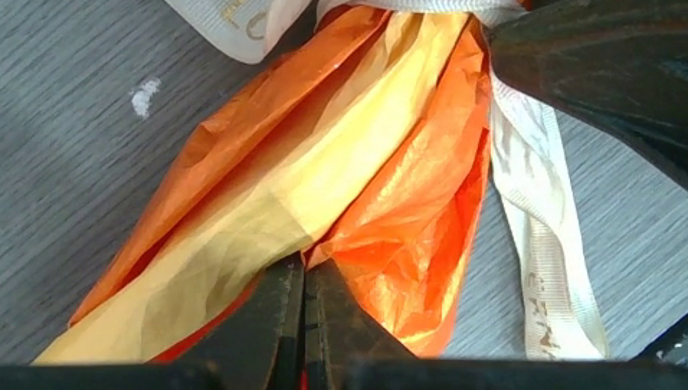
What's the distance to point (x=557, y=173) from the camera position (centimeters)? Round it. Reply in plain English.
=> In this image, the depth of point (x=557, y=173) is roughly 20 cm.
What's the distance to point (x=605, y=39) from the camera position (centimeters)? Round it. Reply in plain English.
=> In this image, the depth of point (x=605, y=39) is roughly 10 cm.
What's the distance to point (x=229, y=361) from the camera position (centimeters)? Round it. Reply in plain English.
=> In this image, the depth of point (x=229, y=361) is roughly 8 cm.
What's the distance to point (x=644, y=174) from the camera position (centimeters)? Round it. Reply in plain English.
=> In this image, the depth of point (x=644, y=174) is roughly 22 cm.
What's the distance to point (x=140, y=320) from the camera position (centimeters)? Round it. Reply in plain English.
=> In this image, the depth of point (x=140, y=320) is roughly 12 cm.
What's the distance to point (x=259, y=56) from the camera position (centimeters)? Round it. Reply in plain English.
=> In this image, the depth of point (x=259, y=56) is roughly 16 cm.
Checking: how far is point (x=644, y=174) from point (x=229, y=361) (centimeters)? Round it. Reply in plain English.
=> A straight line from point (x=644, y=174) to point (x=229, y=361) would be 18 cm long.
